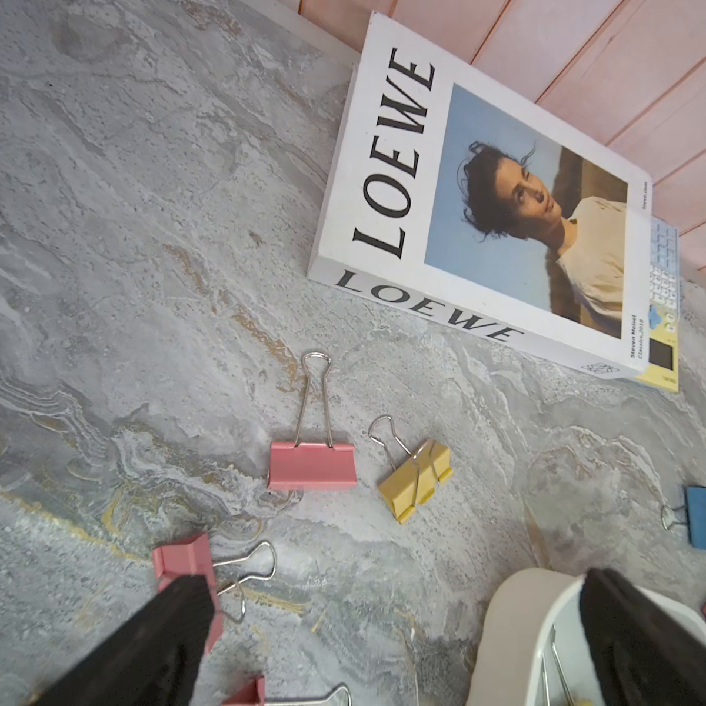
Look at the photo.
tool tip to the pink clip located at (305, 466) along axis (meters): 0.117
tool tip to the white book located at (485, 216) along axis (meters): 0.223
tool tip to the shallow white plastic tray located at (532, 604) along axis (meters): 0.082
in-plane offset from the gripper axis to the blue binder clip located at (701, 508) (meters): right by 0.273; down by 0.180
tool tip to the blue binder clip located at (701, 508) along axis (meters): 0.196
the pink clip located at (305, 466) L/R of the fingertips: left
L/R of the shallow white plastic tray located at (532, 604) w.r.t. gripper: right
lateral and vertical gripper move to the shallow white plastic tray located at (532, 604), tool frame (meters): right by 0.079; down by 0.132
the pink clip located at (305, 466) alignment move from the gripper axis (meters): left by 0.052; down by 0.067
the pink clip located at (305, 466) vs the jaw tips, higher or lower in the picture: higher
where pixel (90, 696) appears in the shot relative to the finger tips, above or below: below
